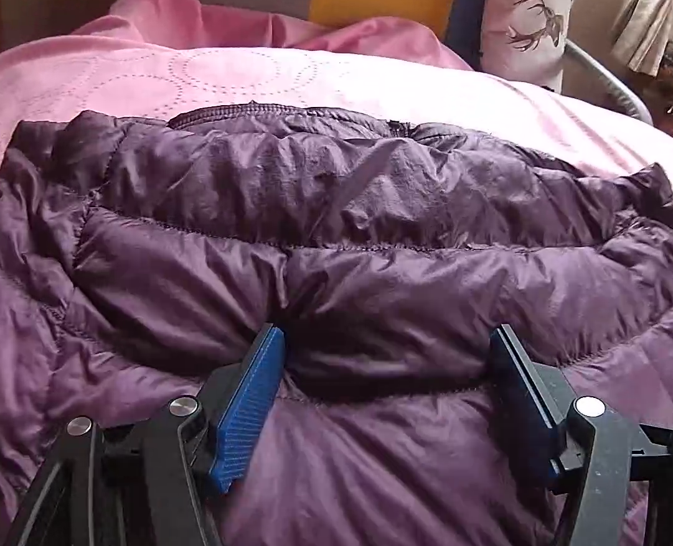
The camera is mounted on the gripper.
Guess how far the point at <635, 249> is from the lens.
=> Approx. 15.2 cm
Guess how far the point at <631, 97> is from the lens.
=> Approx. 69.6 cm
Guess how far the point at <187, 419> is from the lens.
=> Approx. 7.3 cm
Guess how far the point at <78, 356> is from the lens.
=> Approx. 10.7 cm
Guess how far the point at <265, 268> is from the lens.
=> Approx. 12.8 cm
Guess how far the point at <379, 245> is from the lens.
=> Approx. 13.6 cm
